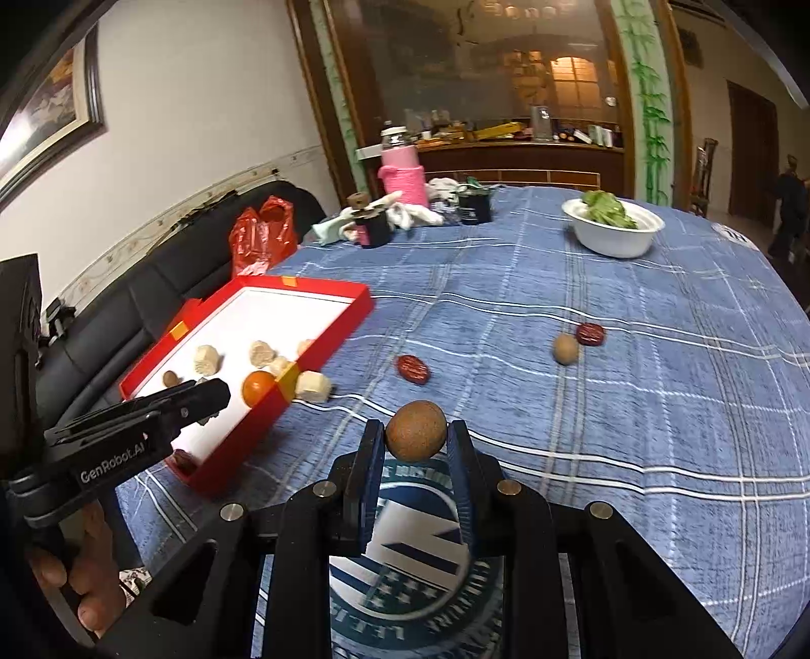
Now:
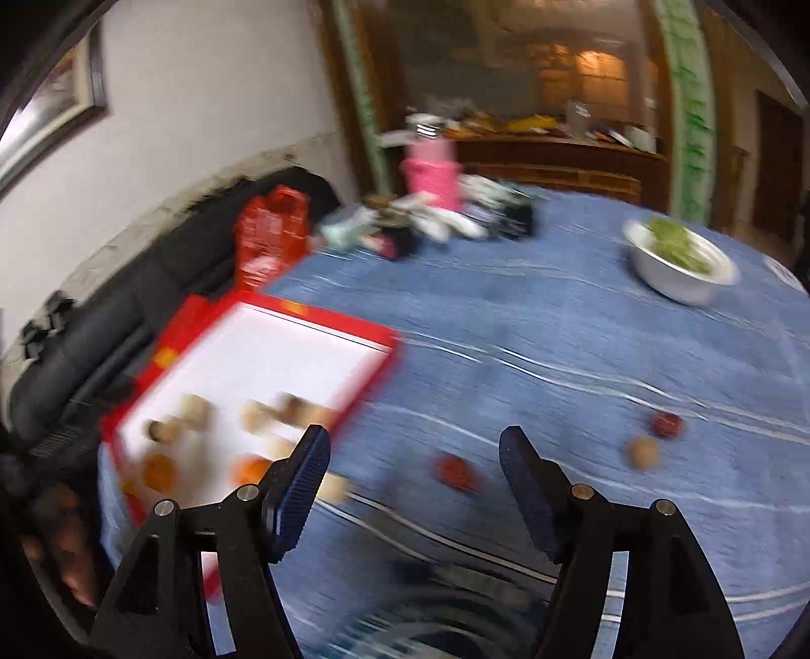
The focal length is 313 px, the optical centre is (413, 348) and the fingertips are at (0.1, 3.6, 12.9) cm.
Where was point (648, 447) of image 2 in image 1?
[572, 350]
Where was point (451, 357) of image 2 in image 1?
[411, 302]
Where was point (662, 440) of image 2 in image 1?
[585, 345]
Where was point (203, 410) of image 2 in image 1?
[216, 357]
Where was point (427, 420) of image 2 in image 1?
[391, 339]
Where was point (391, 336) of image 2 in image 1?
[365, 291]
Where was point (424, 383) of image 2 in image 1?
[389, 319]
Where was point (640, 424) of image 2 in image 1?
[566, 335]
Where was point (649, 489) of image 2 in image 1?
[572, 377]
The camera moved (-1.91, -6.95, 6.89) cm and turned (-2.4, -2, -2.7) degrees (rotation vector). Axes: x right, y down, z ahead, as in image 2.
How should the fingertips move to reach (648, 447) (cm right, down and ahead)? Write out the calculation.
Same point in image 1: (572, 350)
Lens distortion: too large to triangulate
Estimated depth ~ 14.5 cm
Right of the camera ~ 14.5 cm
Down from the camera ~ 6.1 cm
Offset = (right, down, depth) - fingertips = (14.5, 6.1, 14.5) - (0.1, 3.6, 12.9) = (14.4, 2.5, 1.6) cm
Between the fingers? no
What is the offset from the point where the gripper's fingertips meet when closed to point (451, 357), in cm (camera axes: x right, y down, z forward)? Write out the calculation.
Same point in image 1: (411, 302)
Lens distortion: small
Corrected for the turn = (411, 302) rotated by (2.4, 2, 2.7) degrees = (424, 289)
Parallax in y = 289 - 357 = -68 px
Pixels from centre = 289 - 348 = -59 px
Depth = (focal length * move down - pixels from centre * move ahead) / parallax = (313 * (-6.95) - (-59) * 6.89) / (-68) = (-2175.35 - (-406.51)) / (-68) = -1768.84 / (-68) = 26.0 cm
Right of the camera = (x - centre x) * depth / focal length = (451 - 413) * 26.0 / 313 = 3.2 cm
Down from the camera = (y - centre y) * depth / focal length = (357 - 348) * 26.0 / 313 = 0.7 cm
Offset = (right, down, depth) - fingertips = (3.2, 0.7, 26.0) - (0.1, 3.6, 12.9) = (3.1, -2.9, 13.1) cm
Between the fingers? no
